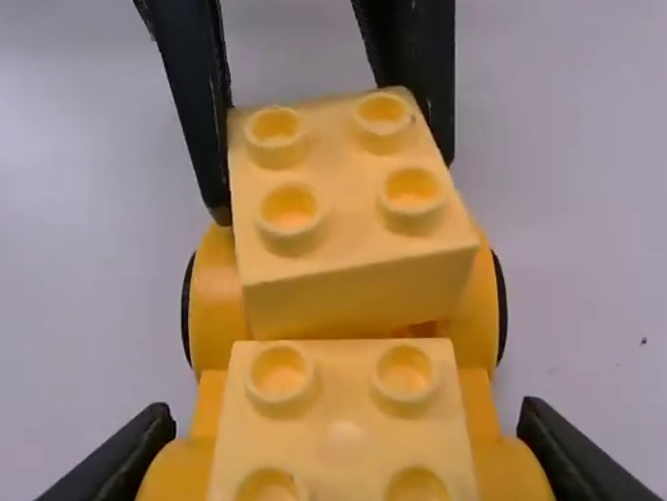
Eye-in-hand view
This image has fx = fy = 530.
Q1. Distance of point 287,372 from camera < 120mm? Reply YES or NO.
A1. YES

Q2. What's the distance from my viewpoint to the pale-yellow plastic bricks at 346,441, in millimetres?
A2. 68mm

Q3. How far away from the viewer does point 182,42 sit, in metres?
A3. 0.080m

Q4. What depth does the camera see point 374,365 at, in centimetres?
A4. 7.3cm

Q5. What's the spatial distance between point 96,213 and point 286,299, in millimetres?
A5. 109mm

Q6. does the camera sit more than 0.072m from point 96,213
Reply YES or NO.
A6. YES

